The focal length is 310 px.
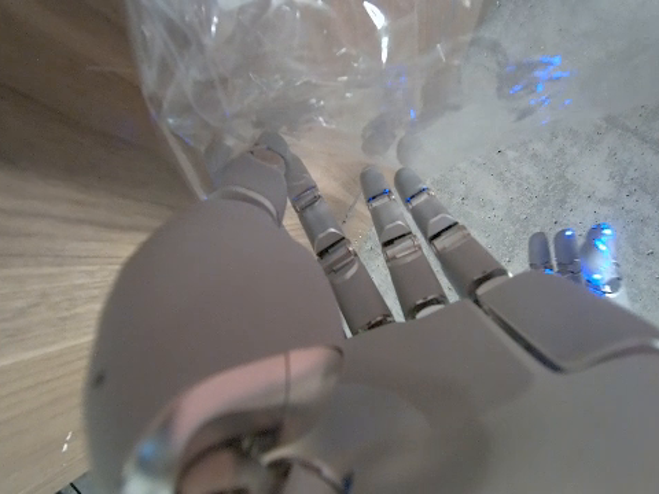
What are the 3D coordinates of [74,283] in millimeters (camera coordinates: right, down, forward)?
(-96, 13, 122)

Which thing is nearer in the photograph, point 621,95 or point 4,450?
point 4,450

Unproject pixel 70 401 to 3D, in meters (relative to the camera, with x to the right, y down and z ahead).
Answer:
(-0.123, 0.068, 0.152)

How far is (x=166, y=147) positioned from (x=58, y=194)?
3.7 centimetres

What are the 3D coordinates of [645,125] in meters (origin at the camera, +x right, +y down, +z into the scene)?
(0.567, -0.200, 0.520)

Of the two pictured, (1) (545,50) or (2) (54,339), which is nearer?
(2) (54,339)

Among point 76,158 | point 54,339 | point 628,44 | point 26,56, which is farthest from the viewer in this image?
point 628,44

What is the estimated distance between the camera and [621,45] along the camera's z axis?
53.0cm

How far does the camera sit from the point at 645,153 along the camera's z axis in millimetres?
520

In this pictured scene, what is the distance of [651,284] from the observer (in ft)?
1.70

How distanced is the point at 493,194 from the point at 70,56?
0.64m

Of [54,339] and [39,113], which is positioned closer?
[39,113]

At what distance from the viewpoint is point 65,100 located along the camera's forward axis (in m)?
0.09

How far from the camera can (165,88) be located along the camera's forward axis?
0.11 meters

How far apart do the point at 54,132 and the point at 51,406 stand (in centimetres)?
11.8

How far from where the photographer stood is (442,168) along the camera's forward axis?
2.019 feet

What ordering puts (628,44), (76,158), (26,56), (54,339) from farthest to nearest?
(628,44) > (54,339) > (76,158) > (26,56)

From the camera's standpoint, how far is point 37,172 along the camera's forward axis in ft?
0.31

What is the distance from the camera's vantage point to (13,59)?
0.08 meters

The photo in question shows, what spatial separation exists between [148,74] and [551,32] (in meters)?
0.73

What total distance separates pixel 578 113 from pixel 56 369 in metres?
0.77

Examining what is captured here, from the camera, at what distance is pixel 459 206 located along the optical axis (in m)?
0.61

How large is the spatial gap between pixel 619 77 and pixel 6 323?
82.1 centimetres
